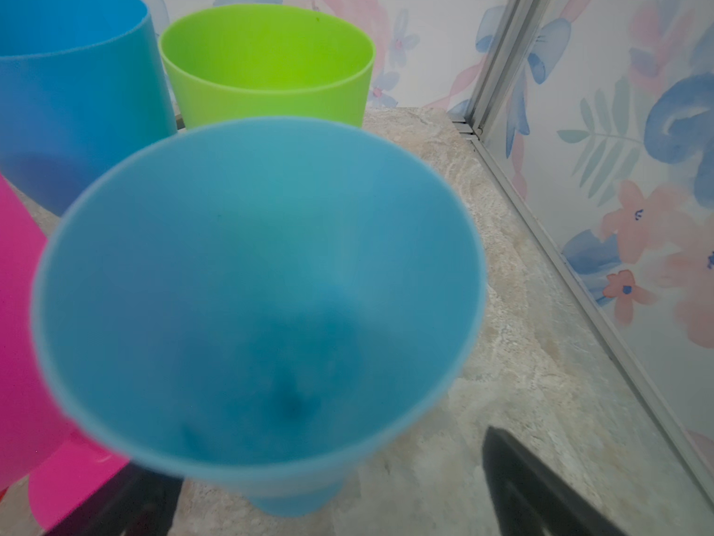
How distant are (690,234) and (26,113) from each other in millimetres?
424

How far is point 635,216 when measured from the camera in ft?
1.043

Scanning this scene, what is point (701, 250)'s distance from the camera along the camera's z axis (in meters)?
0.273

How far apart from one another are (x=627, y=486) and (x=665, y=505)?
0.021m

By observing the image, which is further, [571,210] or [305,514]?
[571,210]

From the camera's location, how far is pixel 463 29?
0.435m

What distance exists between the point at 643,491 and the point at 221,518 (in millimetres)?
250

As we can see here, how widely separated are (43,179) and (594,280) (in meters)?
0.453

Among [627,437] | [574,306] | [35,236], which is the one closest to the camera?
[35,236]

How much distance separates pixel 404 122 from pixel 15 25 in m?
0.391

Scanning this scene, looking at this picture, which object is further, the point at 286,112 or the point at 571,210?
the point at 571,210

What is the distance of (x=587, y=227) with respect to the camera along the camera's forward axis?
0.364 meters

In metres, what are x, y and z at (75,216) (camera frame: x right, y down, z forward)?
(-0.055, -0.009, 0.057)

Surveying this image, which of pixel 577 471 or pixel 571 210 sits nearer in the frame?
pixel 577 471

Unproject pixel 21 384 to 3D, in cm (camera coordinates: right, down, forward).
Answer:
(-8.0, 2.6, 6.9)

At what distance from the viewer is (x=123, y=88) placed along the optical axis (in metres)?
0.113

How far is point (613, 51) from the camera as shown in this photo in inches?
13.08

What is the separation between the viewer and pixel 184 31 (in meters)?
0.125

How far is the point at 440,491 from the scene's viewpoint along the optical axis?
187 millimetres

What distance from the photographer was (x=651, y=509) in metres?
0.202

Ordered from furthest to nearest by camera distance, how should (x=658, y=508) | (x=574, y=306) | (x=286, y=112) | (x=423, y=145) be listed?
(x=423, y=145) → (x=574, y=306) → (x=658, y=508) → (x=286, y=112)

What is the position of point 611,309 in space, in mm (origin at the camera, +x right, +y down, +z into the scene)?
(258, 40, 342)

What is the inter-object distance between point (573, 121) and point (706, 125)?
122 millimetres
